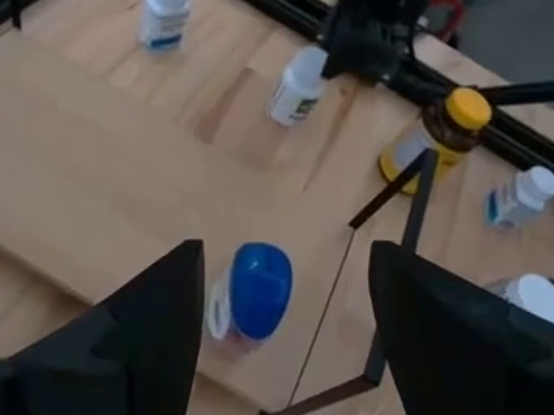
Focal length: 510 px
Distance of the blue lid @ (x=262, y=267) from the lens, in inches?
13.6 in
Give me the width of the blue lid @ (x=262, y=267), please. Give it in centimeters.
4.0 cm
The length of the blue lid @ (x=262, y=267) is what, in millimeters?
64 mm
